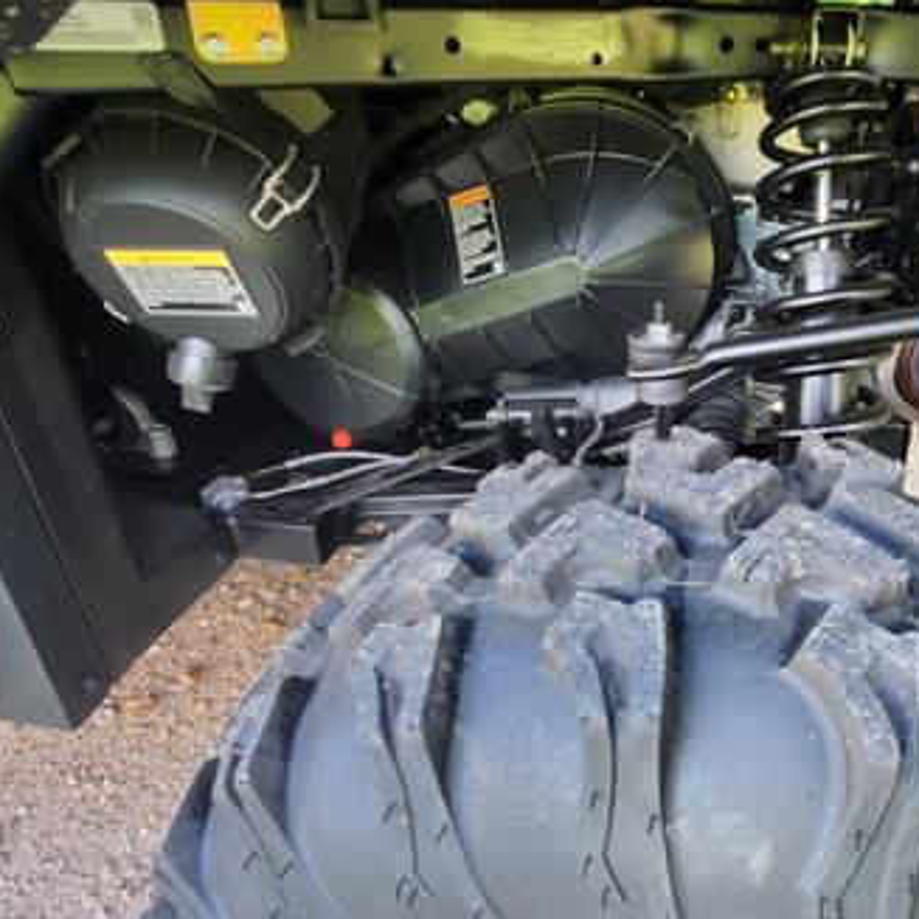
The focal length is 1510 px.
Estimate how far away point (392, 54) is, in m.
1.11
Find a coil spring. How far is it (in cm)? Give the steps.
Pixel: (827, 223)
Edge pixels: (824, 71), (830, 431)
Apparent size = √((830 - 824)² + (431 - 71)²) = 360 px
True size ≈ 27.8 cm
Distance from the camera = focal length × true size / apparent size = 1510 × 27.8 / 360 = 116.6 cm
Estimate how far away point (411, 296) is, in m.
1.41
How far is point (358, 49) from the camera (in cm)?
109.7
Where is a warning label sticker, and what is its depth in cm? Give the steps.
Pixel: (181, 282)
Edge pixels: (108, 259), (254, 304)
Apparent size = √((254 - 108)² + (304 - 259)²) = 153 px
True size ≈ 12.0 cm
Distance from the camera = focal length × true size / apparent size = 1510 × 12.0 / 153 = 118.4 cm
